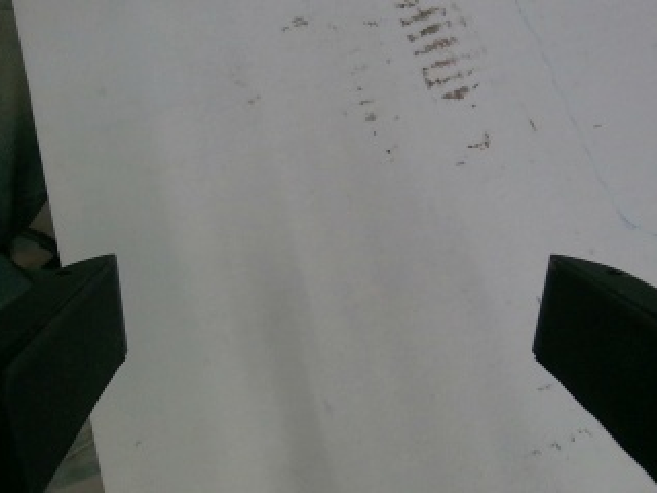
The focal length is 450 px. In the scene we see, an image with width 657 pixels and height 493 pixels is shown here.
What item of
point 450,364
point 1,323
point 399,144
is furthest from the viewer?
point 399,144

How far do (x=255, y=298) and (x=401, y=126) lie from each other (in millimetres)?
129

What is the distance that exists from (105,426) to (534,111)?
0.957ft

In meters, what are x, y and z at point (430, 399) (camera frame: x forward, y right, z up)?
(0.231, 0.051, -0.078)

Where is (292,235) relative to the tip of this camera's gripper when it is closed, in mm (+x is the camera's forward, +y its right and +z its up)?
(127, -18, 12)

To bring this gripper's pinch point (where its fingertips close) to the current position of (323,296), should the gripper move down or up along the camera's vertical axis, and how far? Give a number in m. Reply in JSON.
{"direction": "down", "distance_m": 0.020}

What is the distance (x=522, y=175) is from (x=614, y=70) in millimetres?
95

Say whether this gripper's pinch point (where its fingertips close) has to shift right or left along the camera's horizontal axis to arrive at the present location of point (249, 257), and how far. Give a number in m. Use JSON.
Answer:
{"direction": "left", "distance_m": 0.041}

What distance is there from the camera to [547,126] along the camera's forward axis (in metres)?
0.27

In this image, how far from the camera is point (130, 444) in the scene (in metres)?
0.21

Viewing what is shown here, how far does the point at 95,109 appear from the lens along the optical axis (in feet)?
0.79

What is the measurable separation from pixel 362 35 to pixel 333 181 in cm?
9.5

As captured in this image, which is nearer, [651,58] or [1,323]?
[1,323]

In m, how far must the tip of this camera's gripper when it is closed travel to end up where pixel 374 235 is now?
0.14

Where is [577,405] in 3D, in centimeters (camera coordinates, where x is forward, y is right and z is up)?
(24.1, 12.8, -8.2)

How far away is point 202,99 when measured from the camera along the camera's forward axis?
249 millimetres

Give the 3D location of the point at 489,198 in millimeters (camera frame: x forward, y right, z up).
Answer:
(259, 89, 27)

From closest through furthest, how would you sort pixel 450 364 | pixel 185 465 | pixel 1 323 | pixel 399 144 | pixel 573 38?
pixel 1 323, pixel 185 465, pixel 450 364, pixel 399 144, pixel 573 38

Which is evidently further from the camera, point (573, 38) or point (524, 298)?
point (573, 38)

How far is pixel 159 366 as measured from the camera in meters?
0.22

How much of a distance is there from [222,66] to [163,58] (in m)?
0.04

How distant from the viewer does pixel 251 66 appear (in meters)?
0.26

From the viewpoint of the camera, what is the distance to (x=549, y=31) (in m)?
0.29

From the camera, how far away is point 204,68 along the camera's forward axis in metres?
0.25

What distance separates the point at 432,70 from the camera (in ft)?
0.89

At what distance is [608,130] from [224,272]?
239 millimetres

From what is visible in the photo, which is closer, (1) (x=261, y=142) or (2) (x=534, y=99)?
(1) (x=261, y=142)
